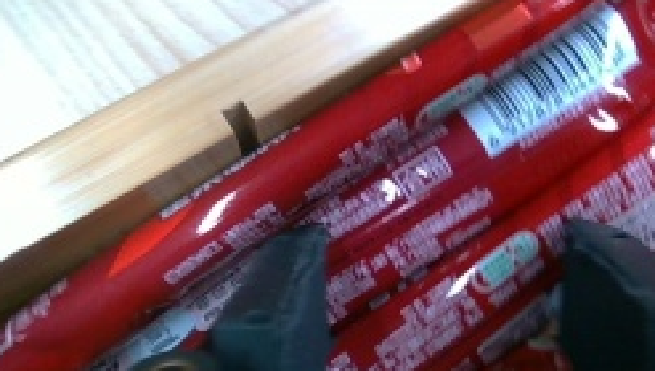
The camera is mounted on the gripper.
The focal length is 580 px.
### For the log: distance between the red stick sachet seen at (460, 287) and point (102, 279), in centimetres? Digits only. If it isn't there, say "unknown".
5.5

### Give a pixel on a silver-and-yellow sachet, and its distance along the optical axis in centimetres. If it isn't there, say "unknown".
unknown

